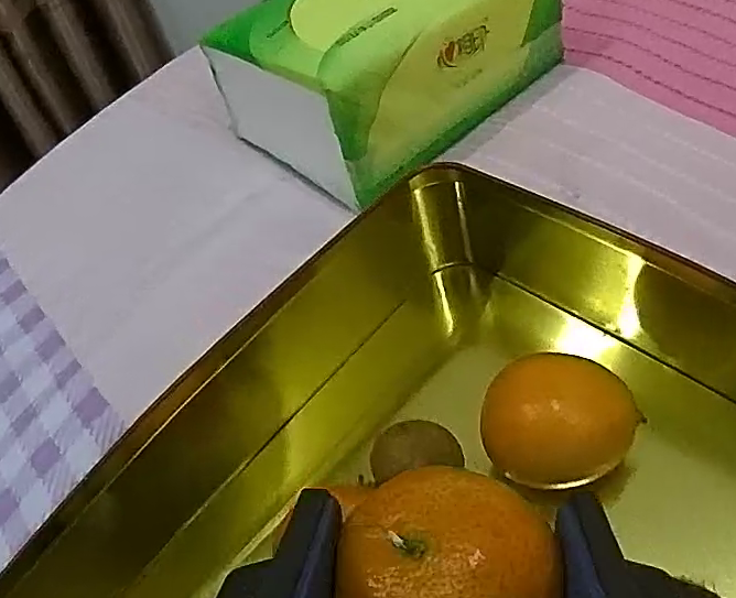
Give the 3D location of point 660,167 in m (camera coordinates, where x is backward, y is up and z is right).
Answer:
(-0.247, 0.053, 0.114)

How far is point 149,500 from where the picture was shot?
0.574ft

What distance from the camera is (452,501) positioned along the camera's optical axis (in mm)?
107

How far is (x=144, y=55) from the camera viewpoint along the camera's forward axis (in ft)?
3.421

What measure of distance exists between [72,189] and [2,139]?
777 mm

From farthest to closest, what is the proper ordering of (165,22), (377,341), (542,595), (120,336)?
(165,22) → (120,336) → (377,341) → (542,595)

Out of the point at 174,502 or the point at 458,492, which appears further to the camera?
the point at 174,502

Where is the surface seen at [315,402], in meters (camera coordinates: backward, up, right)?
(-0.205, -0.031, -0.016)

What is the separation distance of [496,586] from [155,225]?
0.242 meters

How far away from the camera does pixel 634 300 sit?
181mm

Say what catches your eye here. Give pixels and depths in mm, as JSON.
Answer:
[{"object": "gold metal tray", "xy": [252, 359], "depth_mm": 184}, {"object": "green tissue box", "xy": [386, 51], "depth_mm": 236}]

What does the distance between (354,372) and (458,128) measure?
123 millimetres

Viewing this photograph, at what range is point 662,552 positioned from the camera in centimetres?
15.6

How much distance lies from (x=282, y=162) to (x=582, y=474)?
0.650 ft

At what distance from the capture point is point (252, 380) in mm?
187

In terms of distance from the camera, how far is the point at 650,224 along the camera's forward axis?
23.1 centimetres

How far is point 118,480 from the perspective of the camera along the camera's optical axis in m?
0.165

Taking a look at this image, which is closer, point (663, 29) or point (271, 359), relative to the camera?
point (271, 359)
